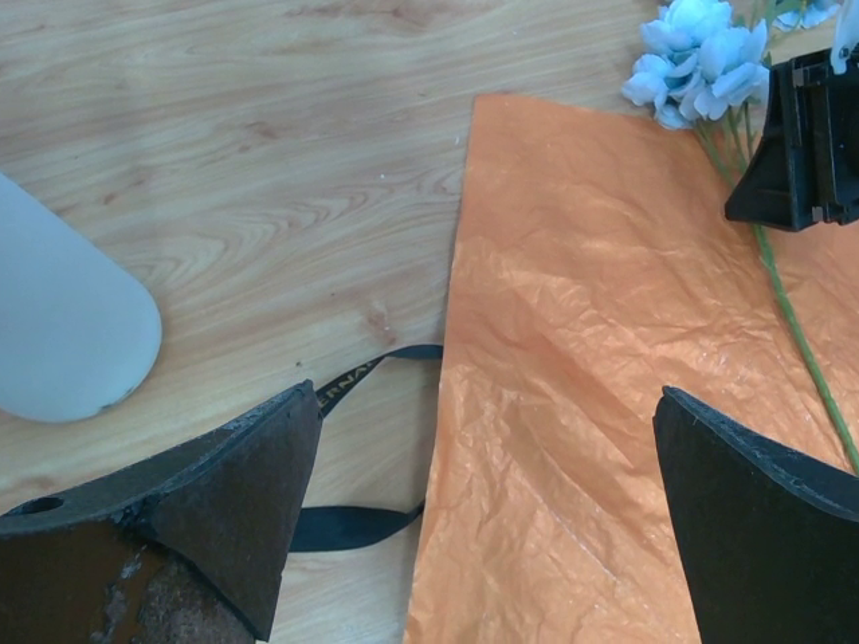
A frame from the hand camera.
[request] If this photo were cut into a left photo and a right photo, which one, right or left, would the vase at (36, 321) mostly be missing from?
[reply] Right.
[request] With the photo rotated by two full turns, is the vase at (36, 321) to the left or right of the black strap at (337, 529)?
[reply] Left.
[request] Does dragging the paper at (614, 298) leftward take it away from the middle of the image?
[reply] No.
